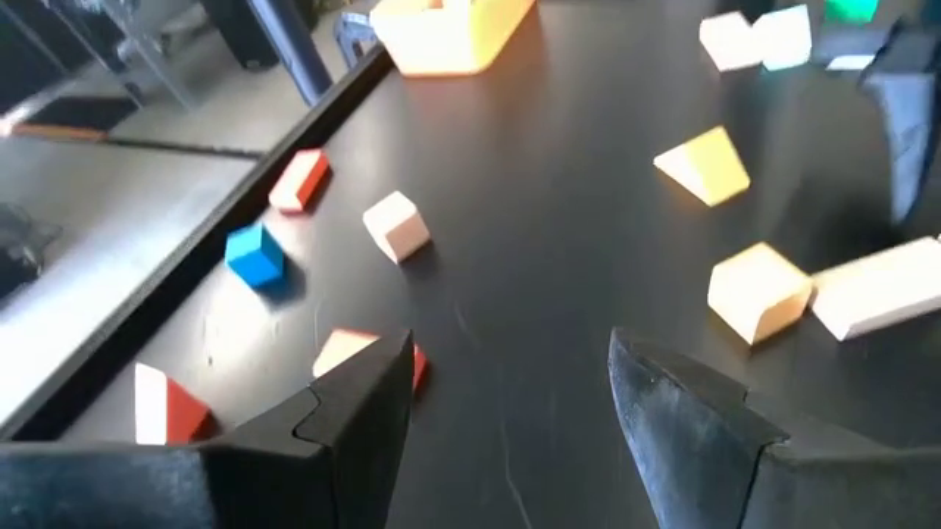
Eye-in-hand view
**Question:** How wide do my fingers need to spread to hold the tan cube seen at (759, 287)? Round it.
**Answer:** The real width of the tan cube seen at (759, 287) is roughly 4 centimeters.

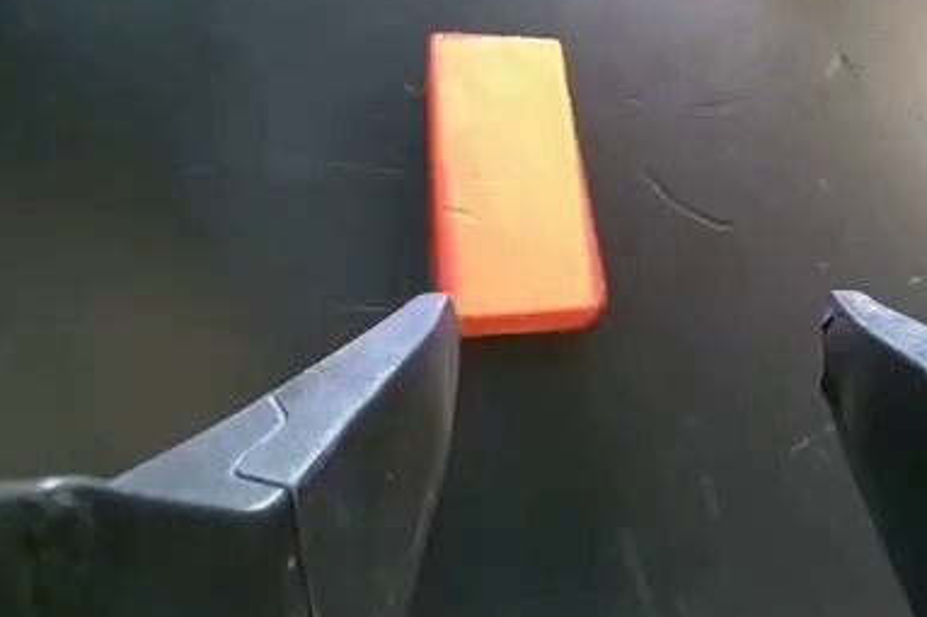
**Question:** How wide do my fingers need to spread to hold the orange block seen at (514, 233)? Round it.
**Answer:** The real width of the orange block seen at (514, 233) is roughly 3 centimeters.

